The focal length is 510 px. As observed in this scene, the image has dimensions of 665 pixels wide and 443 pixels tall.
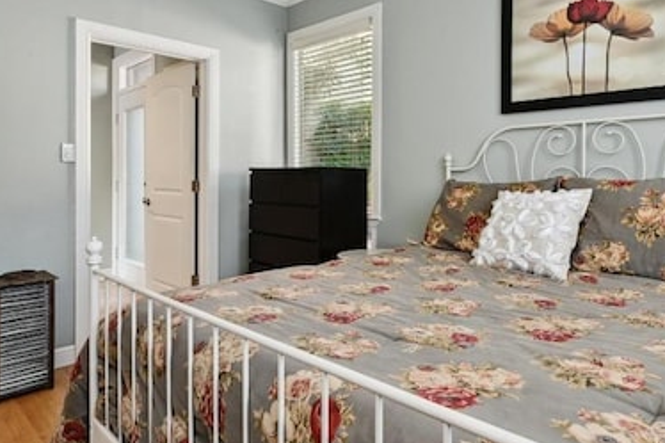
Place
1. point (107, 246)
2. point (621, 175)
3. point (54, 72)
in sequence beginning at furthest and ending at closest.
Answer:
point (107, 246) > point (54, 72) > point (621, 175)

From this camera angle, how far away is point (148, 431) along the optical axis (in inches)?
53.2

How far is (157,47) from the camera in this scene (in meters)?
3.22

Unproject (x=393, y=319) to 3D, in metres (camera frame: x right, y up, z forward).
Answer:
(0.16, -0.25, 1.33)

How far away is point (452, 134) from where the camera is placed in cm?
290

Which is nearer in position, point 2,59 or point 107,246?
point 2,59

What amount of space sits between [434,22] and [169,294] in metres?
2.25

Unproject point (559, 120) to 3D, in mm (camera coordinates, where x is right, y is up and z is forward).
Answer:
(1113, 503, 2454)

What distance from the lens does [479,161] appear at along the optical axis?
277 cm

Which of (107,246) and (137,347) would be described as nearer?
(137,347)

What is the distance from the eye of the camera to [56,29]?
109 inches

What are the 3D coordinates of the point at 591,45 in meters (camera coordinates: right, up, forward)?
(1.21, 0.83, 2.31)

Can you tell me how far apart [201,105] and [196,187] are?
60 centimetres

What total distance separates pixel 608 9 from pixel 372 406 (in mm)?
2246

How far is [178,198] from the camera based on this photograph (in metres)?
3.95

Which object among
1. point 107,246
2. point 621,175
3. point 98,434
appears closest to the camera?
point 98,434

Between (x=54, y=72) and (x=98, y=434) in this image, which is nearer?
(x=98, y=434)

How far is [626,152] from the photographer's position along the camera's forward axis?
2267 mm

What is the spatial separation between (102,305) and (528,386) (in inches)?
59.9

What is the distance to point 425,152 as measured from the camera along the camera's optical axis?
3035 mm

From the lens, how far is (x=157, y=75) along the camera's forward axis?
409 centimetres

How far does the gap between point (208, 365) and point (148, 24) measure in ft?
8.91

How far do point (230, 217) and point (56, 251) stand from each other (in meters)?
1.21
